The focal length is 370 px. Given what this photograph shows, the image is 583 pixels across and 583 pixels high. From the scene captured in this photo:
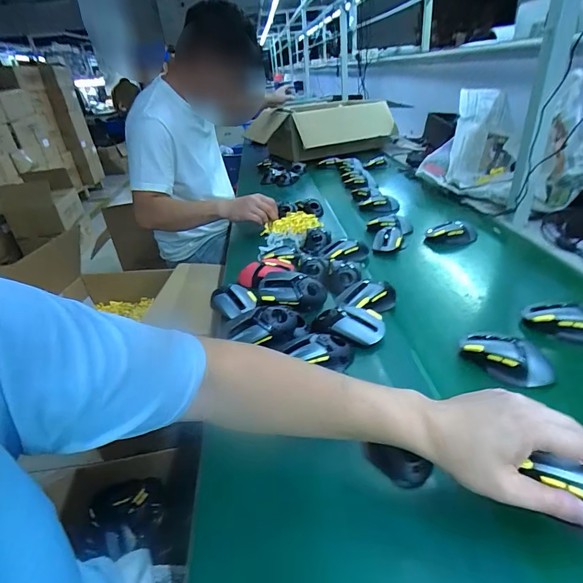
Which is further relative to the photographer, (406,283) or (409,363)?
(406,283)

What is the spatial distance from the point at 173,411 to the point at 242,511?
148mm

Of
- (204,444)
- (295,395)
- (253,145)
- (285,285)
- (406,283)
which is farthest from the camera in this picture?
(253,145)

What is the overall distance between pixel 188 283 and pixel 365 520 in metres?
0.857

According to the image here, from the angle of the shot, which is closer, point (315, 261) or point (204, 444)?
point (204, 444)

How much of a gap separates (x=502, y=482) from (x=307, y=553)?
0.194 metres

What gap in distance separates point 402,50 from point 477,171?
161.1 centimetres

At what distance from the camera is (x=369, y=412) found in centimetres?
33.5

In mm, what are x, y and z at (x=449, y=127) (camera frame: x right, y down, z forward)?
(540, -561, 1257)

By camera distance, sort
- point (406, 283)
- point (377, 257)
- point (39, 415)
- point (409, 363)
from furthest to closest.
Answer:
point (377, 257), point (406, 283), point (409, 363), point (39, 415)

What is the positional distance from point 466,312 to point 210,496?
19.62 inches

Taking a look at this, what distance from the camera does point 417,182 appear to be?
4.317ft

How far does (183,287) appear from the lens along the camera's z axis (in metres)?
1.097

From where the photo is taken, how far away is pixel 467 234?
0.852 metres

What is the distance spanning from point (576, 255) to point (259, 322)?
26.37 inches

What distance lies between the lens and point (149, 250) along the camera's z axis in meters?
2.058

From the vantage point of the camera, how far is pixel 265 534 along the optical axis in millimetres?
368

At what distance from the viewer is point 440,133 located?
131.4 centimetres

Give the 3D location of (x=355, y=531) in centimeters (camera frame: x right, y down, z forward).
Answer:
(6.3, 23.7, 36.4)

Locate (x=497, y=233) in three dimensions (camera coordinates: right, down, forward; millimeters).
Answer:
(499, -140, 890)

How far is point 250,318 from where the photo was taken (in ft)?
1.892

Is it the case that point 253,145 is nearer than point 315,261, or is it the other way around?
point 315,261

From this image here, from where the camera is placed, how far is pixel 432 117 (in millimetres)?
1284
